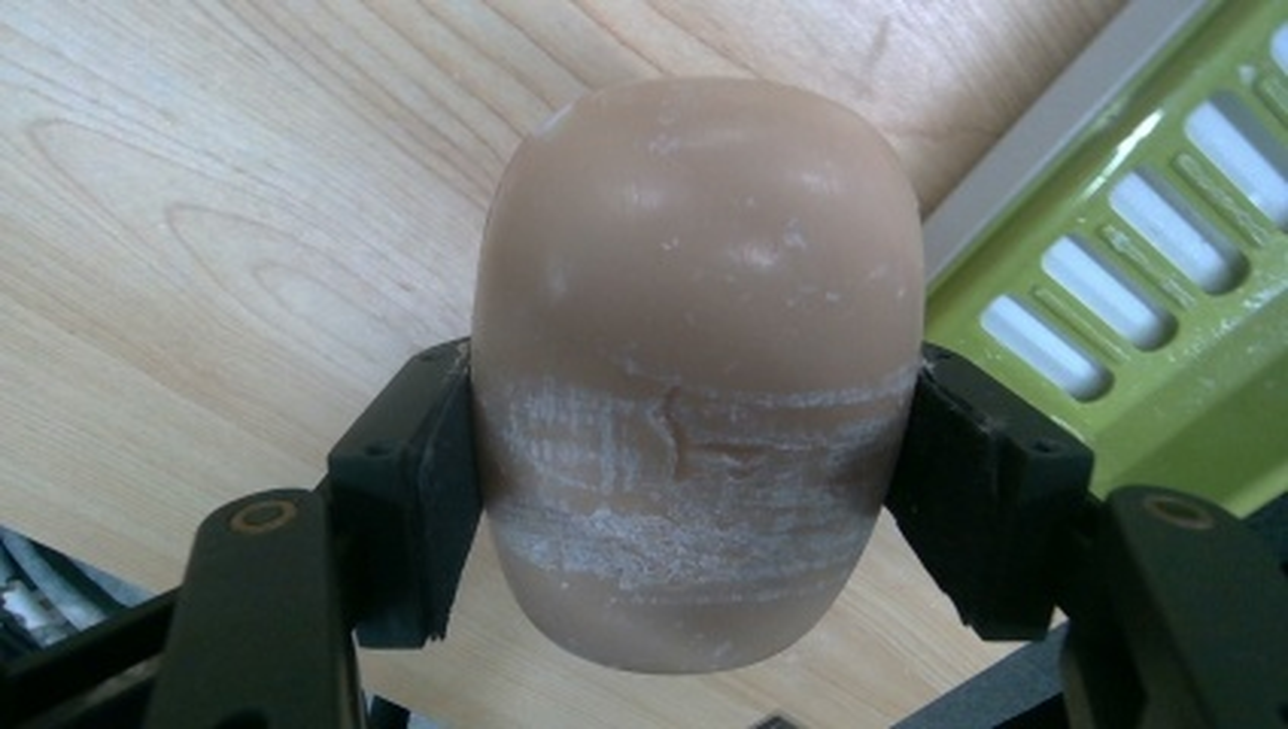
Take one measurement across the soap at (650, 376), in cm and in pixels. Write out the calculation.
Real size: about 5.5 cm
Edges: (472, 376), (912, 376)
Size in pixels = 912 - 472 = 440 px
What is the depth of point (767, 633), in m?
0.089
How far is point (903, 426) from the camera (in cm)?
8.8
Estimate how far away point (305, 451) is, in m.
0.183
